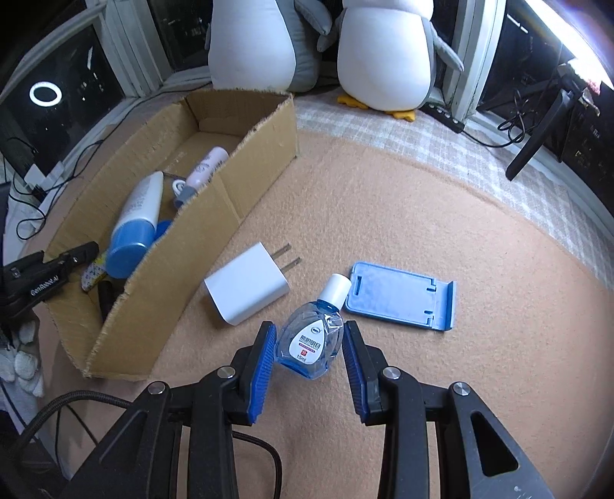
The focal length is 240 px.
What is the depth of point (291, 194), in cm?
19.7
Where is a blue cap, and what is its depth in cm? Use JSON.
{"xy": [130, 244], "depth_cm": 12.4}
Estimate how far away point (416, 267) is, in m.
0.163
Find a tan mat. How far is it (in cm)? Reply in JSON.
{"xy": [422, 200], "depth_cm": 18.7}
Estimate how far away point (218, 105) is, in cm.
20.7
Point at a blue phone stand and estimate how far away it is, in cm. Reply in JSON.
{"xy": [403, 296], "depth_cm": 15.1}
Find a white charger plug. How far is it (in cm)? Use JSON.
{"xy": [246, 292], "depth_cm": 14.1}
